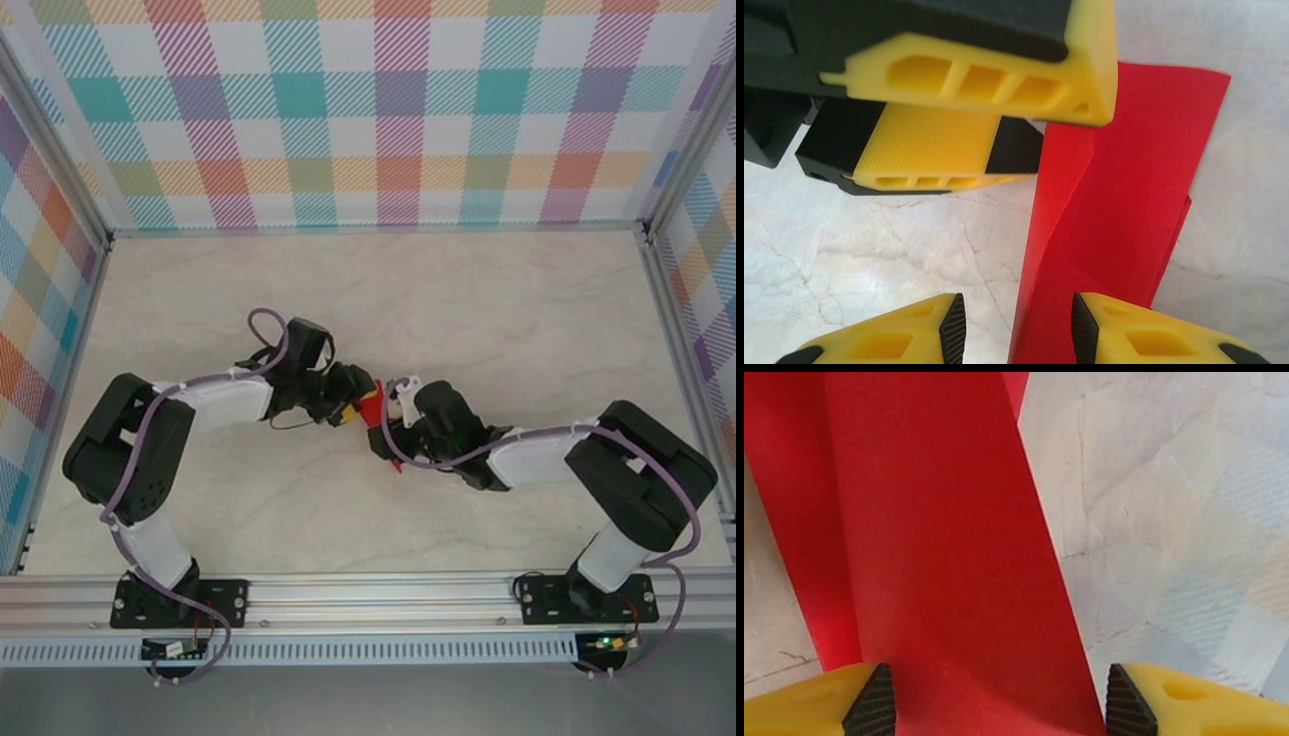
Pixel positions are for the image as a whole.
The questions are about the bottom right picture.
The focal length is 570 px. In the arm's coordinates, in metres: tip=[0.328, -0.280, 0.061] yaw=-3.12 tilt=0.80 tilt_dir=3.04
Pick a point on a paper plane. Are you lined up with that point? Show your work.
Paper plane: at (917, 490)
Going straight down, the gripper lands at: (999, 691)
Gap right in the image ~ -0.002 m
Gap up in the image ~ 0.034 m
Image right, in the arm's axes = (cos(yaw), sin(yaw)) = (cos(-3.12), sin(-3.12)) = (-1.000, -0.022)
Image up, in the arm's axes = (-sin(yaw), cos(yaw)) = (0.022, -1.000)
Move = gap right * image right + gap up * image up = -0.002 * (-1.000, -0.022) + 0.034 * (0.022, -1.000) = (0.003, -0.034) m
New position = tip + move = (0.328, -0.280) + (0.003, -0.034) = (0.331, -0.314) m
Length of the move = sqrt(0.003**2 + (-0.034)**2) = 0.034 m
Lined up (within 0.02 m)? 0.034 >= 0.02, so no
